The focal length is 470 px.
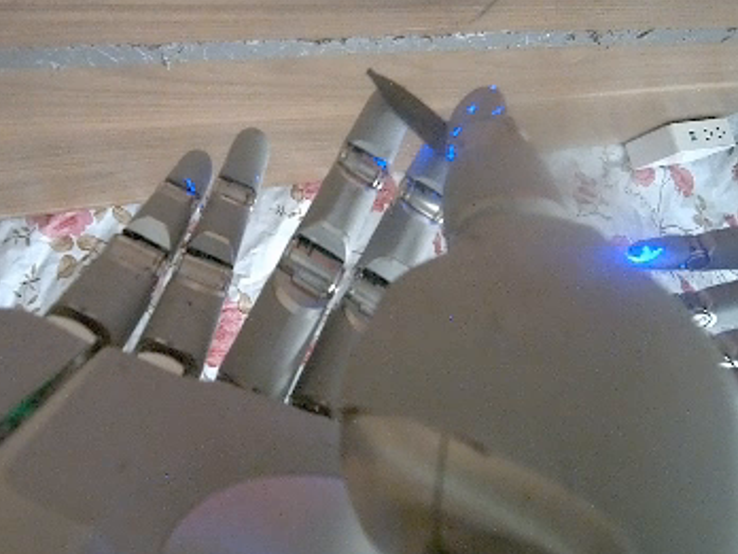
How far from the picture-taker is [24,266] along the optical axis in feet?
1.380

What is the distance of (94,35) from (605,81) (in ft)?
1.633

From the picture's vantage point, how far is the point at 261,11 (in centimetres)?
25.6

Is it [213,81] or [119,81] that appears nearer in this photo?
[119,81]

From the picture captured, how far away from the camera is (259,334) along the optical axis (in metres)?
0.105

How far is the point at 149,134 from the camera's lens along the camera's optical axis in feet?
1.124

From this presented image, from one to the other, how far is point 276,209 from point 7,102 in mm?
324

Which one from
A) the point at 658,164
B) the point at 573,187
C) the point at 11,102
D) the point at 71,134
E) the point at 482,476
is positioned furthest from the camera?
the point at 658,164

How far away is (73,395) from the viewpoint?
6.0 cm

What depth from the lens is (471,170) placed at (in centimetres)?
9.6

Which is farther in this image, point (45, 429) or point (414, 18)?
point (414, 18)

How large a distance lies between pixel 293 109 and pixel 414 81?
102 mm

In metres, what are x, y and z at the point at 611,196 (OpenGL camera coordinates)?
(0.364, 0.116, -0.821)

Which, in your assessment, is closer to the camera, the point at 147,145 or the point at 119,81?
the point at 119,81

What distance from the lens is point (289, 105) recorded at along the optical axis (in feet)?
1.210

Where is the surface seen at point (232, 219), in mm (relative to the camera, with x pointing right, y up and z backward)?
(-36, 14, -118)

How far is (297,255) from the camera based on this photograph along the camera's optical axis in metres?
0.115

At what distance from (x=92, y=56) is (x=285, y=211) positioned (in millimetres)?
327

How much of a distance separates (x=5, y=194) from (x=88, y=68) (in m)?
0.193

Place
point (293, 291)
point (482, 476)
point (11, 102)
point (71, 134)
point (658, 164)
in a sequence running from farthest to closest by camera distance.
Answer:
1. point (658, 164)
2. point (71, 134)
3. point (11, 102)
4. point (293, 291)
5. point (482, 476)

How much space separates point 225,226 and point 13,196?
14.87 inches

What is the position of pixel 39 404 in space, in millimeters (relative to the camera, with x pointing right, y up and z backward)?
(-45, -16, -58)

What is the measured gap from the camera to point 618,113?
2.187 feet
